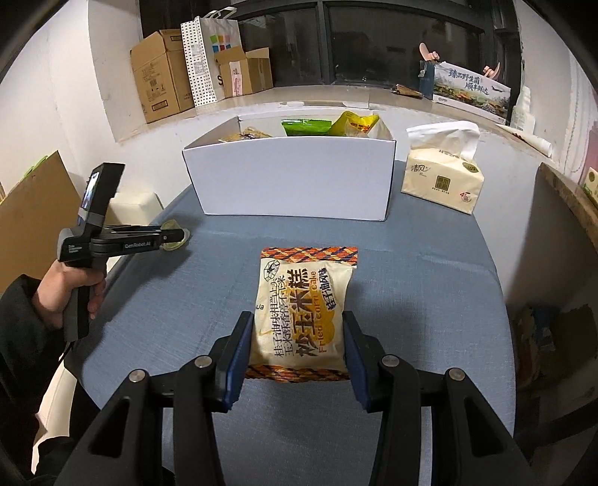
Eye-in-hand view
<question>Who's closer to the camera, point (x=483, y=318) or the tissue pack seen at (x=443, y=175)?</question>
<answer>point (x=483, y=318)</answer>
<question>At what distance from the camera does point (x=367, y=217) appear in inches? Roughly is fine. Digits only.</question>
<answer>12</answer>
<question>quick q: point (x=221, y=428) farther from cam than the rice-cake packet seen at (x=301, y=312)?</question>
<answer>yes</answer>
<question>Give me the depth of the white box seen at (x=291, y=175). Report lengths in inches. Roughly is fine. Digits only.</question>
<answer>11</answer>
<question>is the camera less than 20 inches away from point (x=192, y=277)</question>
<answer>yes</answer>
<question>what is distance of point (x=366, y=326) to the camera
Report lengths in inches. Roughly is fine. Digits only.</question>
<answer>8</answer>
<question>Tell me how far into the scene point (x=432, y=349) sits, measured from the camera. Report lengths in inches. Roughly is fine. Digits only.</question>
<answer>7</answer>
